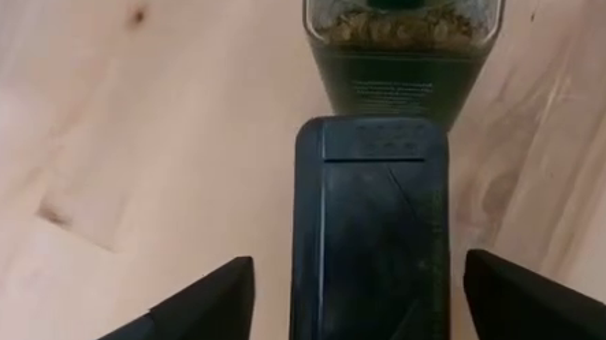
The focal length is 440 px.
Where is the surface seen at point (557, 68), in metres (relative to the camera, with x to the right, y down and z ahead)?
(0.097, -0.038, 0.167)

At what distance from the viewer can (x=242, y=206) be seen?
0.583 feet

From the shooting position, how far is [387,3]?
76 millimetres

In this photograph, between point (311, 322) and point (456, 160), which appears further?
point (456, 160)

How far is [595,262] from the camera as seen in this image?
0.152 metres

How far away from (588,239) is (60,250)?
0.208 metres

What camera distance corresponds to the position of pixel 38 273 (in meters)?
0.187

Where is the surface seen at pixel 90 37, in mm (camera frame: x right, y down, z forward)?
(-95, -59, 204)

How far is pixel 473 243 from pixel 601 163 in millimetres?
55

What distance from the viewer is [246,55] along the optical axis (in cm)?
19.0

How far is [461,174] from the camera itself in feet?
0.544

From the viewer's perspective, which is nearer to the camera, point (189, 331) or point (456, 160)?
point (189, 331)

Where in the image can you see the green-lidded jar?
(402, 17)

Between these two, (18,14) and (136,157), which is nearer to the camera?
(136,157)

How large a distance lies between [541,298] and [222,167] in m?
0.133

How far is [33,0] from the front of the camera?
213 millimetres

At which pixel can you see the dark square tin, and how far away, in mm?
[370,256], 86 mm

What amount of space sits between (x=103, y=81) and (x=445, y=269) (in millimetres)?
173

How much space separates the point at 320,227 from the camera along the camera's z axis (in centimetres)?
8.9
